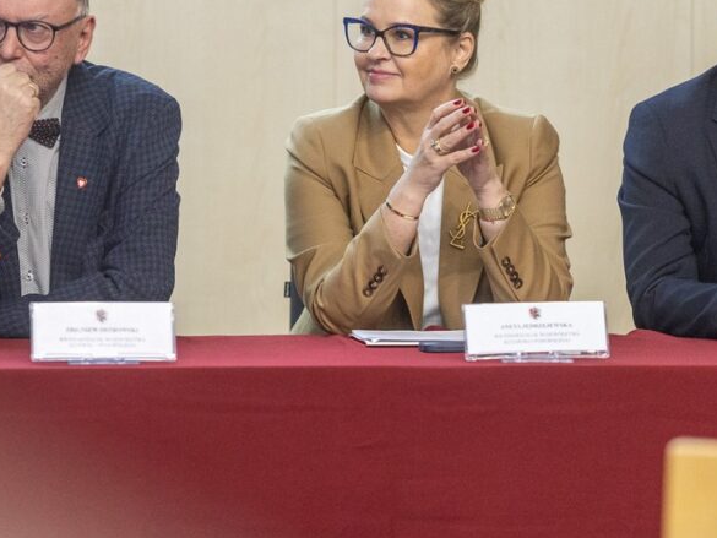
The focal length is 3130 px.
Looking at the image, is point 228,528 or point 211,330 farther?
point 211,330

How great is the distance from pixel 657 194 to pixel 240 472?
88.2 inches

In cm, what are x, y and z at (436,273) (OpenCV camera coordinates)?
(16, 1, 655)

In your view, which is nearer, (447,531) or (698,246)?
(447,531)

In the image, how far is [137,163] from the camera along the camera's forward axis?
6.33 metres

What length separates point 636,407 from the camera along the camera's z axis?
4789 millimetres

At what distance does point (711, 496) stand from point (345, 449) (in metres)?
1.92

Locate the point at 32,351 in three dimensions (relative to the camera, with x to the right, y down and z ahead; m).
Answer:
(-0.50, 0.13, 4.80)

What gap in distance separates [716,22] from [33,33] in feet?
11.7

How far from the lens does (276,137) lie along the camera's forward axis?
9.31m

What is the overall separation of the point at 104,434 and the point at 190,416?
133mm

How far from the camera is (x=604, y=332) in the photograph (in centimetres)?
501

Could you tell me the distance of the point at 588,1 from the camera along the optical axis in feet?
30.7

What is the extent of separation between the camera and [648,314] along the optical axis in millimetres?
6361

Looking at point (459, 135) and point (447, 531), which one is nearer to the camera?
point (447, 531)

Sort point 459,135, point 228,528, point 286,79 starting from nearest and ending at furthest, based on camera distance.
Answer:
point 228,528 < point 459,135 < point 286,79

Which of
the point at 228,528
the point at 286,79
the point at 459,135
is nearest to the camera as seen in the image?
the point at 228,528

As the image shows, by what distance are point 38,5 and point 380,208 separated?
80 cm

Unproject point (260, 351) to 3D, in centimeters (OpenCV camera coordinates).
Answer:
(-16, 14, 519)

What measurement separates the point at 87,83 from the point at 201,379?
1970mm

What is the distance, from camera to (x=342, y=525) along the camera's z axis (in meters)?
4.68

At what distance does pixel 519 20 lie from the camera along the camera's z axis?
9.37 meters

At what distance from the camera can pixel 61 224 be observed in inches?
249
